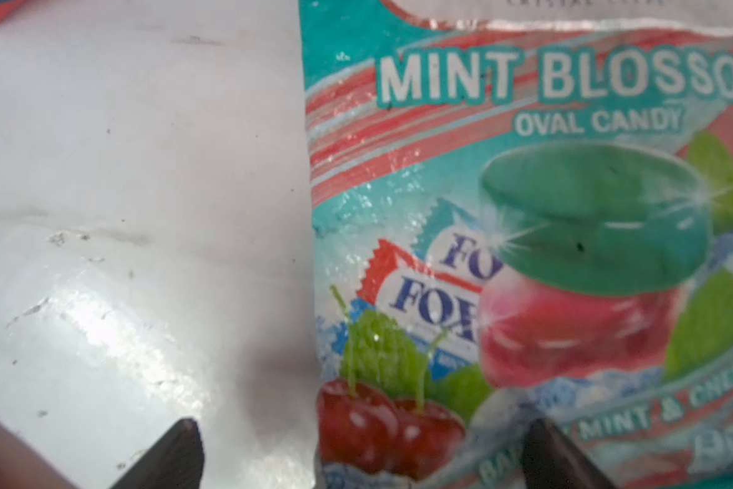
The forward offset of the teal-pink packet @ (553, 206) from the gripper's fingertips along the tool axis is 18 mm.
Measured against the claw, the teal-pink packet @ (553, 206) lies right.
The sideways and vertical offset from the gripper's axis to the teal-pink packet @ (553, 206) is 40 mm right and 49 mm up.
